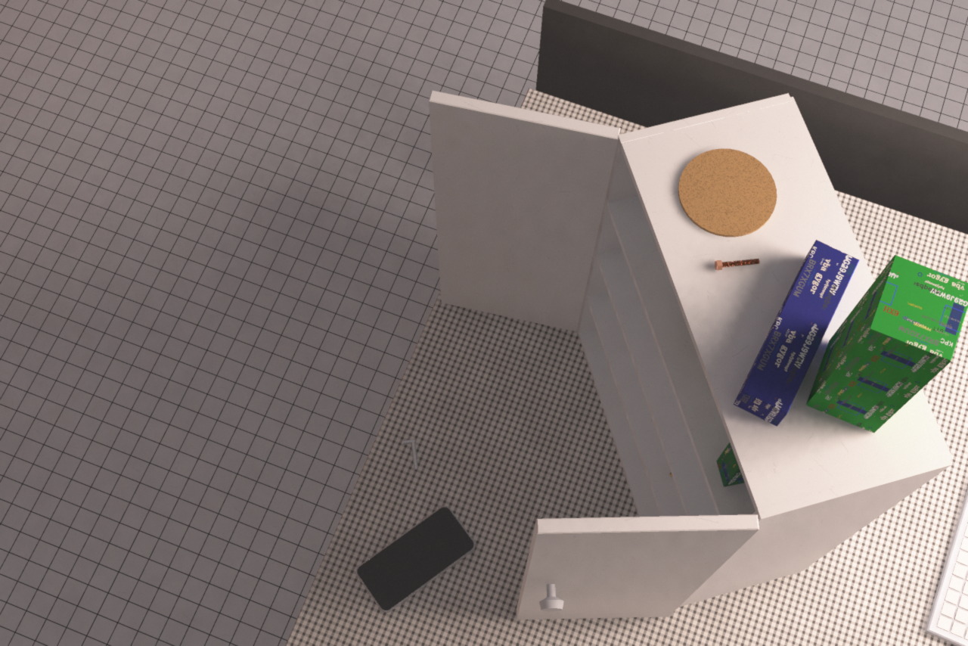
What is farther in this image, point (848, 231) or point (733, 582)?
point (733, 582)

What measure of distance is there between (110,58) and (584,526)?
6.496 ft

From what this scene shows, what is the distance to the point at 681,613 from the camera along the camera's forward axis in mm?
1609

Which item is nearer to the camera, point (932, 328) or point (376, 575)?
point (932, 328)

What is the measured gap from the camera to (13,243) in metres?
2.494

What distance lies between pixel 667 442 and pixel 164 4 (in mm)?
1833

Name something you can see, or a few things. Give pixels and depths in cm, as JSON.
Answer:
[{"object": "coaster", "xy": [727, 192], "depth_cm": 122.2}, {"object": "hex key", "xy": [414, 451], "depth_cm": 168.5}]

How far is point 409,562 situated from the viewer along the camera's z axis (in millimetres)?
1624

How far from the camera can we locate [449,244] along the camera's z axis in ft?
5.187

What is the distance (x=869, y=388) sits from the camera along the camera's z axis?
1052 mm

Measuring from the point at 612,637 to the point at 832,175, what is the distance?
2.791 ft

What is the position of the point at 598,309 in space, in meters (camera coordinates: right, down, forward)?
(0.155, -0.018, 1.617)

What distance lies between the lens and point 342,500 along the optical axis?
7.535 feet

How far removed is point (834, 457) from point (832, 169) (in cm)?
93.0

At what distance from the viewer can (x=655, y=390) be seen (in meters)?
1.431

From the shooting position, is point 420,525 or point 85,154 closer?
point 420,525

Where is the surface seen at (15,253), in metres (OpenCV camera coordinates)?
(-0.973, -0.144, 2.485)

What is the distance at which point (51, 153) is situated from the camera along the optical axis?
8.448ft
